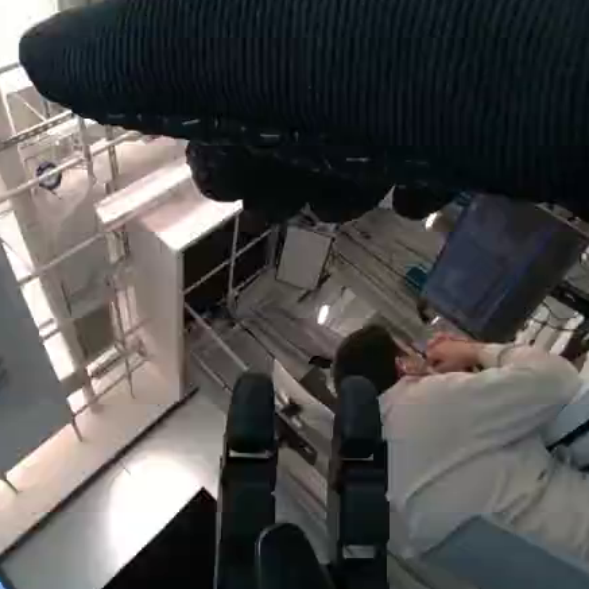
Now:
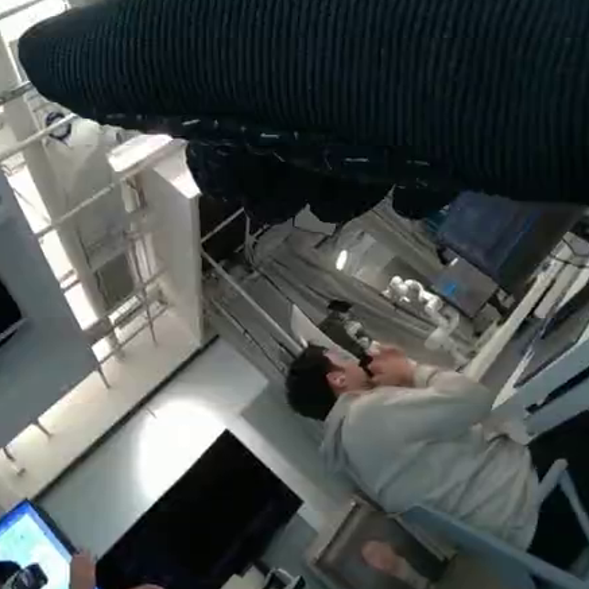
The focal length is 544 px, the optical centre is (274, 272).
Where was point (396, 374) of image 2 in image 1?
moved
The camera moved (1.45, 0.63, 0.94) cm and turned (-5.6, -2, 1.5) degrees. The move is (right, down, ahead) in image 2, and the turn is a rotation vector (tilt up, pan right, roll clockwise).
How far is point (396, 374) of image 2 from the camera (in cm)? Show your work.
In image 1: it moved, so can't triangulate
Estimated depth ≈ 142.8 cm
